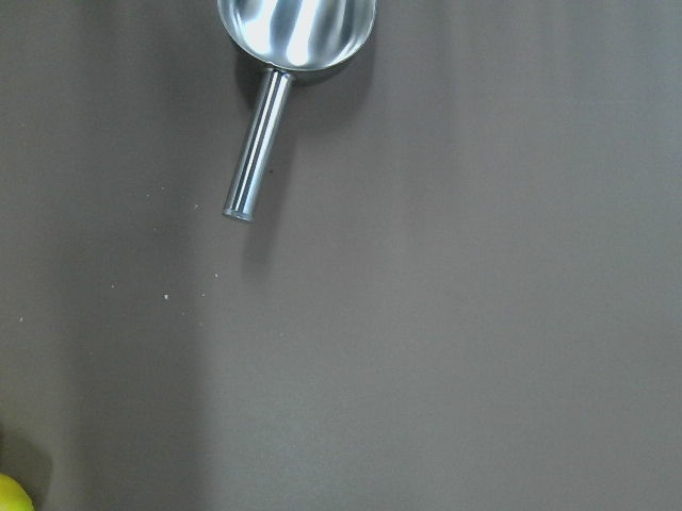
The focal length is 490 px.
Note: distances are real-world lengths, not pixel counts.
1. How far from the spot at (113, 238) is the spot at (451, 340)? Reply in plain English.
Around 245 millimetres.
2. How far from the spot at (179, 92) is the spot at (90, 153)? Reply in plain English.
Around 73 millimetres.
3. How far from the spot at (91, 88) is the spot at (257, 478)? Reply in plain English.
Around 291 millimetres.
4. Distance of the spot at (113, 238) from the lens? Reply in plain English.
Depth: 335 millimetres.
